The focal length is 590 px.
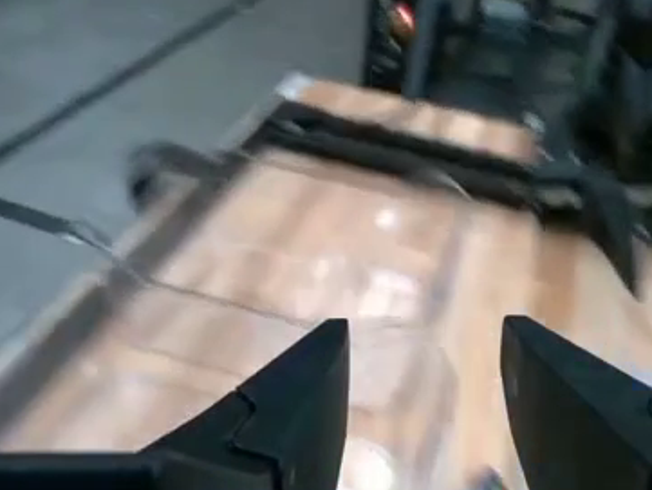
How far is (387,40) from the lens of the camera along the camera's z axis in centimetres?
229.8

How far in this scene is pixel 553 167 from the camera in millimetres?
433

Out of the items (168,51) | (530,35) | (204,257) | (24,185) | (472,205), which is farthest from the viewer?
(168,51)

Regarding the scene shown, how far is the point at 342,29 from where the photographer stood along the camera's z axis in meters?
3.141

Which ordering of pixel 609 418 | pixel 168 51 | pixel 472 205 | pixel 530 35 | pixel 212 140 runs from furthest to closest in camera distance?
1. pixel 168 51
2. pixel 530 35
3. pixel 212 140
4. pixel 472 205
5. pixel 609 418

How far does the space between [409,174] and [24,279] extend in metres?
1.380

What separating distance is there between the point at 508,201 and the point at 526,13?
2.332 meters

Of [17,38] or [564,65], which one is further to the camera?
[17,38]

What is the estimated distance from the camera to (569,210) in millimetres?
593

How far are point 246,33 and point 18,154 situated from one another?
4.457 ft

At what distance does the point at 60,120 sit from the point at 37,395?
84.67 inches

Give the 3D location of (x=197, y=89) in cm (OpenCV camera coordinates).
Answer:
(-54.2, -66.7, 256.0)

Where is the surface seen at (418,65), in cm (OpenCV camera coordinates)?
(29.4, -56.5, 182.7)

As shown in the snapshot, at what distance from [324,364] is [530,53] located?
257.3 centimetres

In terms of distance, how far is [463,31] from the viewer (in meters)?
2.463

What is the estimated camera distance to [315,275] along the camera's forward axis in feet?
1.718

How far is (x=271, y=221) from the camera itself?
581mm

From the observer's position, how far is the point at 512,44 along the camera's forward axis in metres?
2.422

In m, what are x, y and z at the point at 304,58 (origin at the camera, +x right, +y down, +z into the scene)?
(-0.097, -0.897, 2.834)

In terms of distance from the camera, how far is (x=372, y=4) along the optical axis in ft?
7.574

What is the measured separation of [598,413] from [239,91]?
2619 millimetres

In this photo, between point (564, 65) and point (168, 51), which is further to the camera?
point (168, 51)

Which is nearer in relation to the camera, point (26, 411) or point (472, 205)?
point (26, 411)
